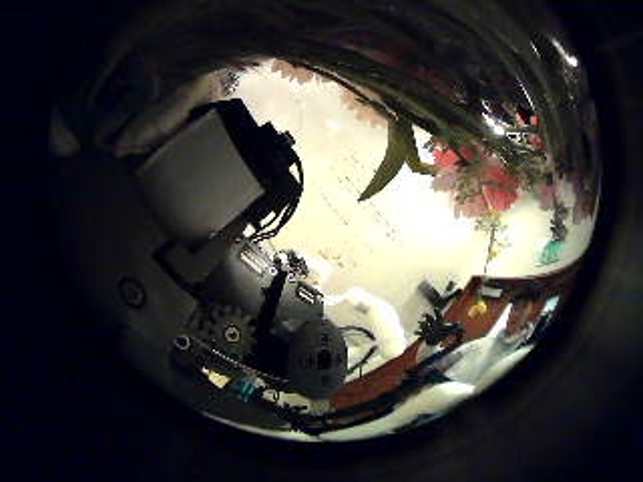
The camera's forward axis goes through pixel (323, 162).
the point at (x=310, y=227) depth estimate (m) = 1.20
3D distance between the point at (x=324, y=183) and the point at (x=320, y=151) (m) = 0.33
depth to the point at (x=320, y=151) (m) = 1.49
the point at (x=420, y=201) depth estimate (m) = 1.27
range to the point at (x=334, y=183) (m) = 1.36
